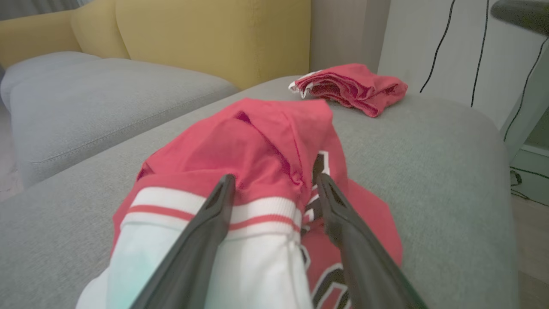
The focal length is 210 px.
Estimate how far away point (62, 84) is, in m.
0.69
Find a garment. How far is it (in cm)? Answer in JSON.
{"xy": [345, 84], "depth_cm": 32.0}
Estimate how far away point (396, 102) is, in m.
0.37
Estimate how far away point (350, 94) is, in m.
0.33
